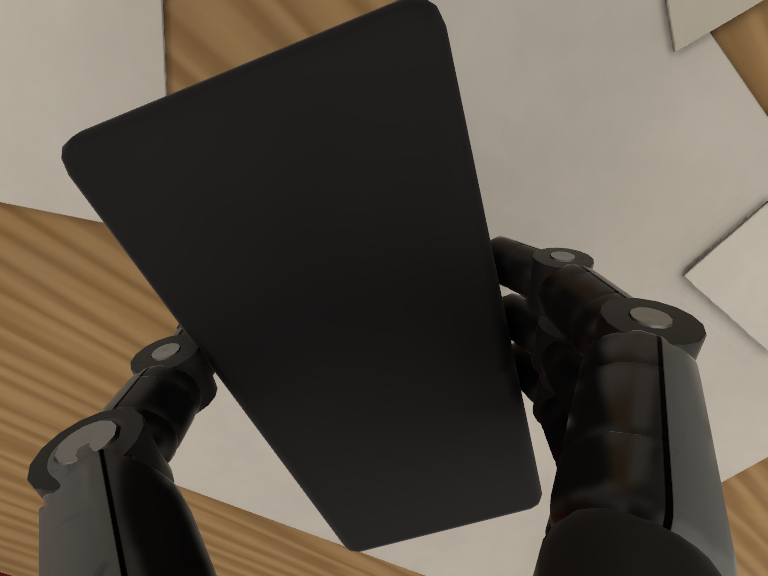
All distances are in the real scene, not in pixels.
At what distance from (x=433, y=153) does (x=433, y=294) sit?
0.040m

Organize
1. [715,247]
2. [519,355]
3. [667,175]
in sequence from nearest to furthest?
[519,355]
[667,175]
[715,247]

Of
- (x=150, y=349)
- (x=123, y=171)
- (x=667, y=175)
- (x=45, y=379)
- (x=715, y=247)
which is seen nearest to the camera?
(x=123, y=171)

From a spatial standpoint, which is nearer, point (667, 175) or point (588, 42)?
point (588, 42)

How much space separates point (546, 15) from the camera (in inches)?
9.82

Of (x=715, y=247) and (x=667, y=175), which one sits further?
(x=715, y=247)

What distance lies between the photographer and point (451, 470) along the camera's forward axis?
0.470 feet

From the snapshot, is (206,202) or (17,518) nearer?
(206,202)

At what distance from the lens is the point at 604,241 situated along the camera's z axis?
33.1 centimetres

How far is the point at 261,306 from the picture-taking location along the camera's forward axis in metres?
0.103

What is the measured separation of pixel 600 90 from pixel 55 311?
0.534 meters

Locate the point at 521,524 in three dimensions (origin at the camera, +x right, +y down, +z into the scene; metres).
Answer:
(0.215, 0.369, 0.548)

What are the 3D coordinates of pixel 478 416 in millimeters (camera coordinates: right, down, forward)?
(35, 48, 130)

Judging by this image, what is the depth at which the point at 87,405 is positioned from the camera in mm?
411

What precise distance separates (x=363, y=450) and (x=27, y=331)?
1.395 ft

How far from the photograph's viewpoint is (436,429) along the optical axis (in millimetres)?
132

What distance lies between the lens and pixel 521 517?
53.9 cm

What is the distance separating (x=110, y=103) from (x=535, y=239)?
36.7cm

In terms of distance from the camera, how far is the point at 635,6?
249mm

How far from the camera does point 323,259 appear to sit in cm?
9.8

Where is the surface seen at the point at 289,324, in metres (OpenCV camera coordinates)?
(-0.029, 0.011, 0.107)

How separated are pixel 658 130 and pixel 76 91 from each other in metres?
0.456

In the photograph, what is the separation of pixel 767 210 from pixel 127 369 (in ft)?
2.150
